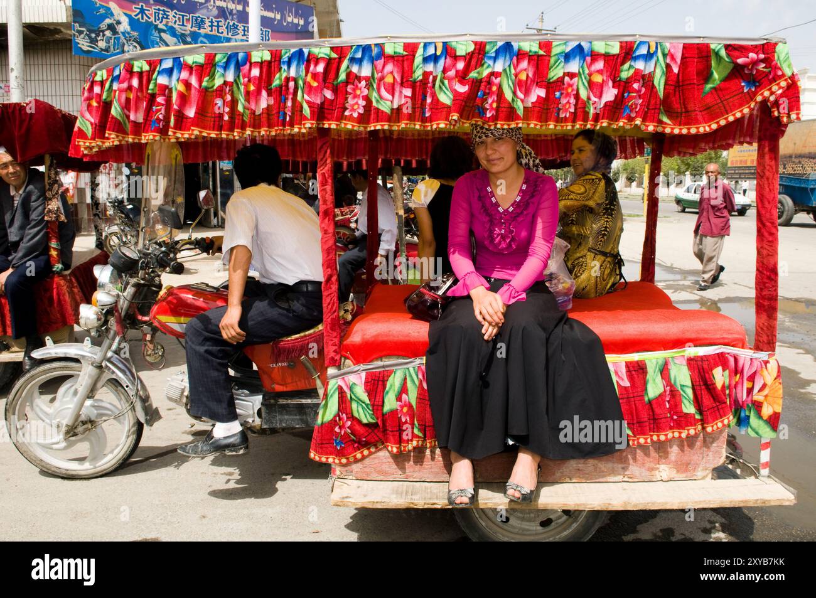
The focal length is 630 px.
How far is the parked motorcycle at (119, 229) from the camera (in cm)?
375.4
